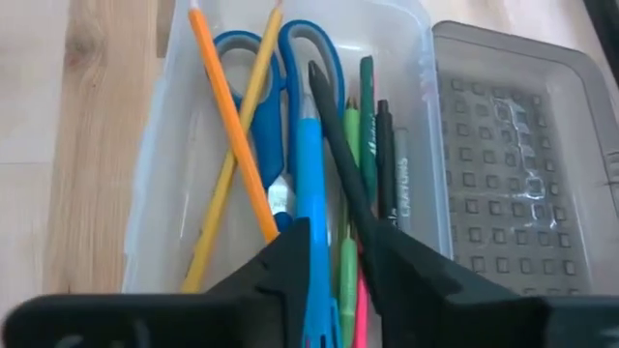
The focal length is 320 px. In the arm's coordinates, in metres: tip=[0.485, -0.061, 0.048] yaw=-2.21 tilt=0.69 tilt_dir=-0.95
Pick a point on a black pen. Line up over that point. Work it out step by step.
Black pen: pixel (338, 145)
Going straight down, the gripper lands at: (317, 238)
Gap right in the picture ≈ 0.011 m
Gap up in the picture ≈ 0.046 m
Picture right, in the arm's axes = (cos(yaw), sin(yaw)) = (cos(-2.21), sin(-2.21)) = (-0.597, -0.803)
Picture up, in the arm's axes = (-sin(yaw), cos(yaw)) = (0.803, -0.597)
Move = gap right × picture right + gap up × picture up = 0.011 × (-0.597, -0.803) + 0.046 × (0.803, -0.597) = (0.030, -0.036) m
Goal = tip + move = (0.485, -0.061) + (0.030, -0.036) = (0.515, -0.097) m
Length of the move = √(0.030² + (-0.036)²) = 0.047 m
Lined up to begin with (within 0.02 m)? 0.047 ≥ 0.02, so no
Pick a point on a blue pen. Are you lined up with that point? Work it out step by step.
Blue pen: pixel (309, 184)
Going straight down, the gripper lands at: (317, 238)
Gap right in the picture ≈ -0.003 m
Gap up in the picture ≈ 0.025 m
Picture right, in the arm's axes = (cos(yaw), sin(yaw)) = (cos(-2.21), sin(-2.21)) = (-0.597, -0.803)
Picture up, in the arm's axes = (-sin(yaw), cos(yaw)) = (0.803, -0.597)
Move = gap right × picture right + gap up × picture up = -0.003 × (-0.597, -0.803) + 0.025 × (0.803, -0.597) = (0.022, -0.013) m
Goal = tip + move = (0.485, -0.061) + (0.022, -0.013) = (0.507, -0.074) m
Length of the move = √(0.022² + (-0.013)²) = 0.026 m
Lined up (within 0.02 m)? 0.026 ≥ 0.02, so no
